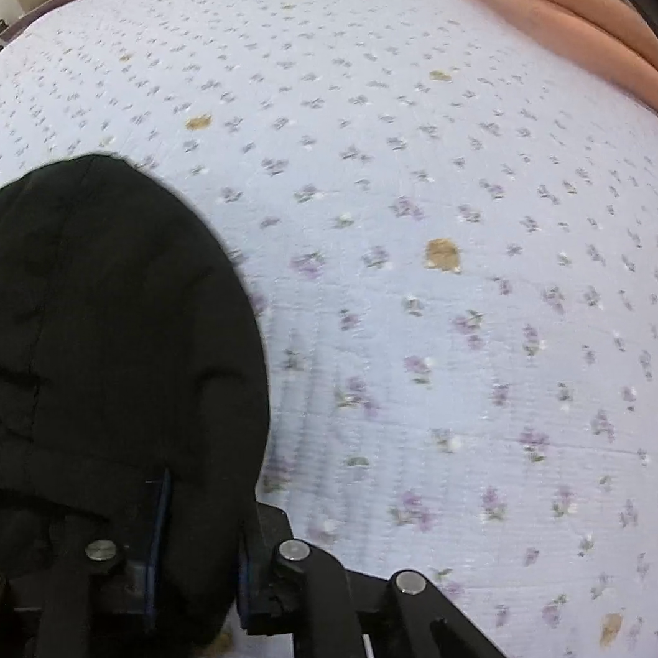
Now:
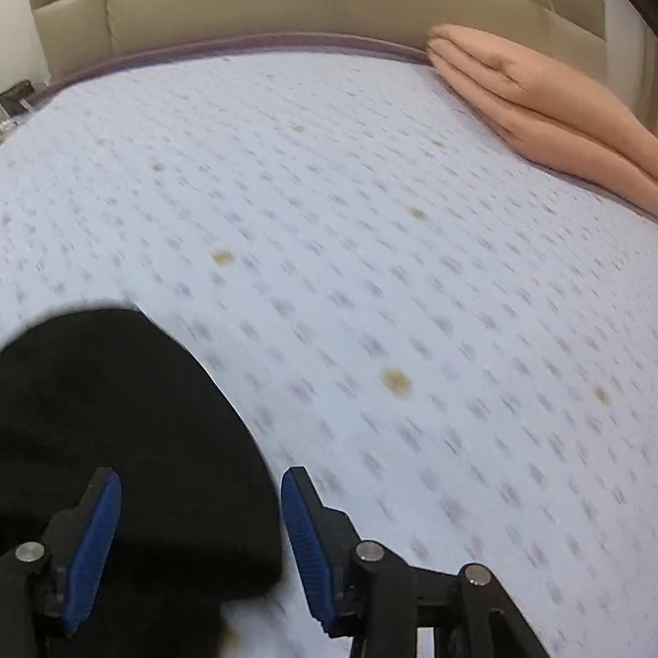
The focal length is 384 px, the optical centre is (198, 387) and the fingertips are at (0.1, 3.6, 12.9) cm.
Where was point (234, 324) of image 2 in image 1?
[209, 189]
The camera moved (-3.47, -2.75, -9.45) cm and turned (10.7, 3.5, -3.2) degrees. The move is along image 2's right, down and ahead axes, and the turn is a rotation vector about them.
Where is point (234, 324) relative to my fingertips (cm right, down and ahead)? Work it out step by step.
Same point in image 1: (209, 189)
Lens distortion: too large to triangulate
Depth ≈ 35.0 cm
Right of the camera = (x - centre x) * depth / focal length = (234 - 198) * 35.0 / 384 = 3.3 cm
Down from the camera = (y - centre y) * depth / focal length = (324 - 387) * 35.0 / 384 = -5.7 cm
Offset = (right, down, depth) - fingertips = (3.3, -5.7, 35.0) - (0.1, 3.6, 12.9) = (3.2, -9.3, 22.1) cm
Would the fingertips close on that exact spot? no
